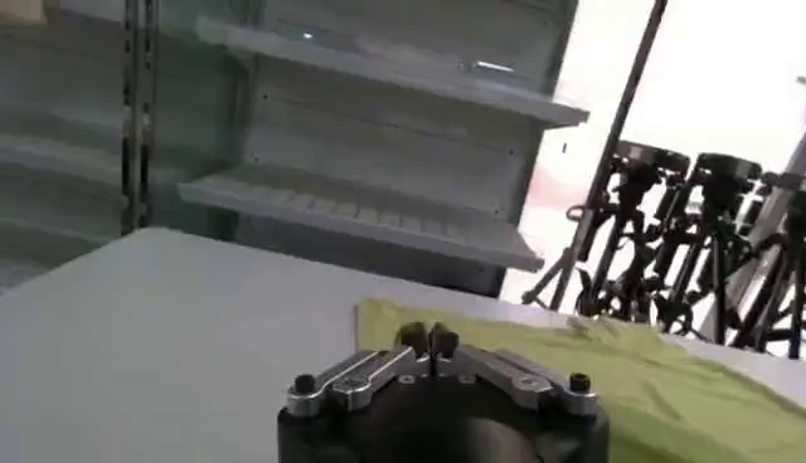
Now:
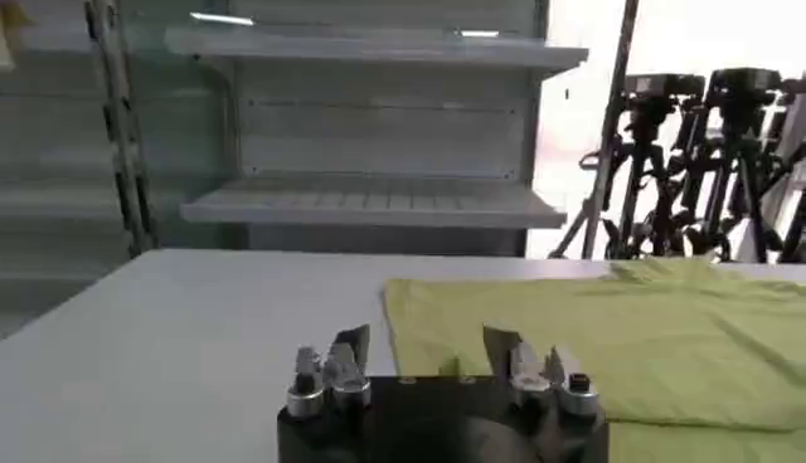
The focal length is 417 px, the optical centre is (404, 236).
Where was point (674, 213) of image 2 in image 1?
[645, 277]
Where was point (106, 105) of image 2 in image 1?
[127, 70]
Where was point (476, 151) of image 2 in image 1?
[472, 183]
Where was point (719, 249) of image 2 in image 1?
[682, 318]
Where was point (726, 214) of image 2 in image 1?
[693, 286]
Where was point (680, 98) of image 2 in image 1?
[667, 172]
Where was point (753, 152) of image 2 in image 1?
[727, 234]
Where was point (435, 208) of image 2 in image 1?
[422, 231]
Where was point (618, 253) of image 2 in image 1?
[588, 305]
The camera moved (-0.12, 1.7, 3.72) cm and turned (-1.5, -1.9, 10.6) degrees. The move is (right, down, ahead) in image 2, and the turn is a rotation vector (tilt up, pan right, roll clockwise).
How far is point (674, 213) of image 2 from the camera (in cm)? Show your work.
In image 1: (645, 277)
Lens distortion: small
With the camera's turn undone = (645, 277) rotated by (1.5, 1.9, -10.6) degrees = (666, 220)
Shift in x = 666 - 674 = -8 px, too small to triangulate
Depth by eye ~ 113.3 cm
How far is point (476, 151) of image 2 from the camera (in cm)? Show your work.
In image 1: (472, 183)
Lens distortion: small
With the camera's turn undone = (472, 183) rotated by (1.5, 1.9, -10.6) degrees = (474, 159)
Shift in y = 159 - 151 = 8 px, too small to triangulate
Depth by eye ~ 126.9 cm
